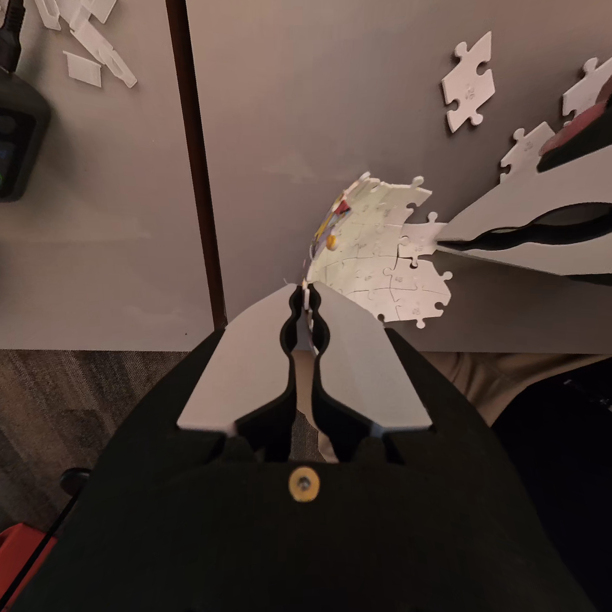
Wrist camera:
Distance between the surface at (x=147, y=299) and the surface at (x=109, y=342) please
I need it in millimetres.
about 62 millimeters
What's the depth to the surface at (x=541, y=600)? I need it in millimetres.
about 37 millimeters
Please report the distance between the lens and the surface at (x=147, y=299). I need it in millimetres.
about 210 millimeters
